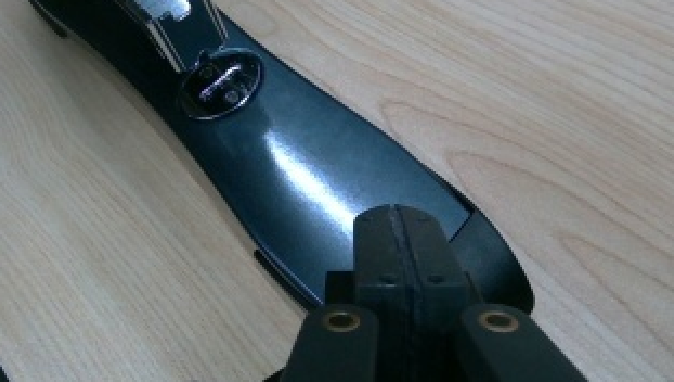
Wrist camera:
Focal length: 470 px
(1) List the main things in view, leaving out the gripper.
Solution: A dark stapler, a tabletop
(2) Let me know the depth of the metal anvil located at (217,83). I need it in cm. Round it.
Solution: roughly 15 cm
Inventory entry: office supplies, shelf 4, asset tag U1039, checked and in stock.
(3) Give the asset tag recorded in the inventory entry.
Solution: The asset tag is U1039.
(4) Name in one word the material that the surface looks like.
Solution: Wood
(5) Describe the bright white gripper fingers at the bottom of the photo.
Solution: The gripper fingers are black, not white.
